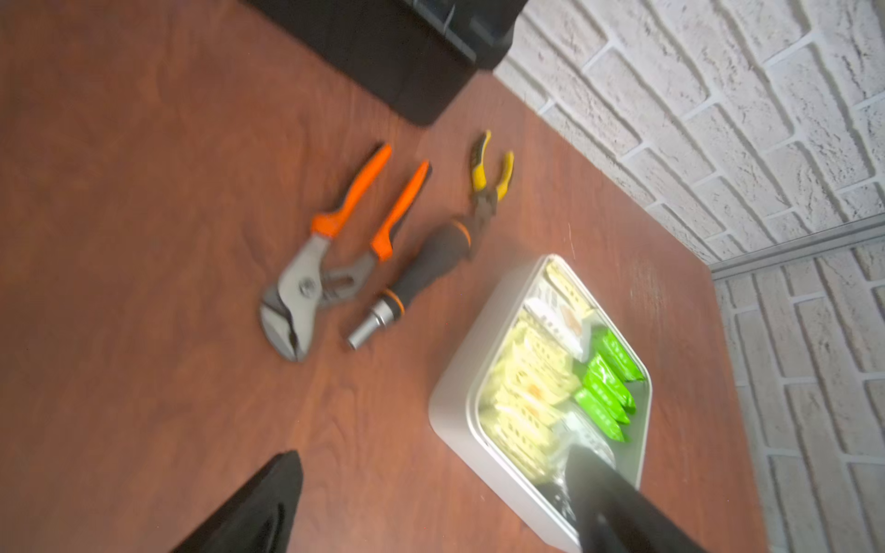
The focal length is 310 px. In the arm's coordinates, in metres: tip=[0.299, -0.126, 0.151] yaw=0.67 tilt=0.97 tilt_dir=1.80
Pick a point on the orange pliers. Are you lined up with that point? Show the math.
Orange pliers: pixel (309, 289)
Spot straight below the gripper: (324, 432)
Offset right in the picture ≈ -0.025 m
Offset up in the picture ≈ 0.086 m
Picture right, in the arm's axes = (cos(yaw), sin(yaw)) = (cos(0.67), sin(0.67)) = (0.784, 0.621)
Picture up, in the arm's axes = (-sin(yaw), cos(yaw)) = (-0.621, 0.784)
Move = offset right · picture right + offset up · picture up = -0.025 · (0.784, 0.621) + 0.086 · (-0.621, 0.784) = (-0.073, 0.052) m
Goal = tip + move = (0.299, -0.126) + (-0.073, 0.052) = (0.226, -0.074) m
Distance to move = √((-0.073)² + 0.052²) = 0.090 m
Lined up (within 0.02 m)? 0.090 ≥ 0.02, so no
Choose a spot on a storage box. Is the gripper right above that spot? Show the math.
Storage box: pixel (462, 381)
Spot straight below the gripper: (324, 432)
Offset right in the picture ≈ 0.089 m
Offset up in the picture ≈ 0.032 m
Picture right, in the arm's axes = (cos(yaw), sin(yaw)) = (cos(0.67), sin(0.67)) = (0.784, 0.621)
Picture up, in the arm's axes = (-sin(yaw), cos(yaw)) = (-0.621, 0.784)
Move = offset right · picture right + offset up · picture up = 0.089 · (0.784, 0.621) + 0.032 · (-0.621, 0.784) = (0.050, 0.080) m
Goal = tip + move = (0.299, -0.126) + (0.050, 0.080) = (0.349, -0.046) m
Distance to move = √(0.050² + 0.080²) = 0.094 m
Lined up (within 0.02 m)? 0.094 ≥ 0.02, so no
